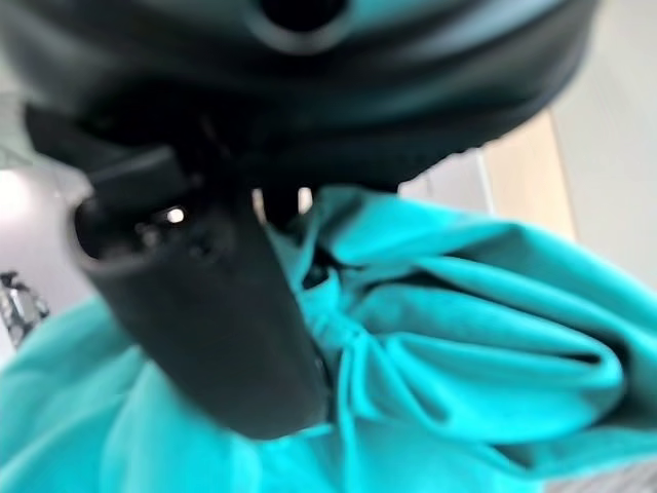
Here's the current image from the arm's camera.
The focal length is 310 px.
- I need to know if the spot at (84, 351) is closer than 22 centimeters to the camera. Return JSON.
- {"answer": true}
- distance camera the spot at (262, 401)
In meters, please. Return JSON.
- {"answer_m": 0.078}
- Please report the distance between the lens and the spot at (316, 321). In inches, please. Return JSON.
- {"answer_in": 3.5}
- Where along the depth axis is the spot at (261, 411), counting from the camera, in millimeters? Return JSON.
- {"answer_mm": 79}
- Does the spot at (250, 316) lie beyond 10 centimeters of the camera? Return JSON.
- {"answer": false}
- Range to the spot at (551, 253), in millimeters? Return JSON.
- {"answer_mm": 87}
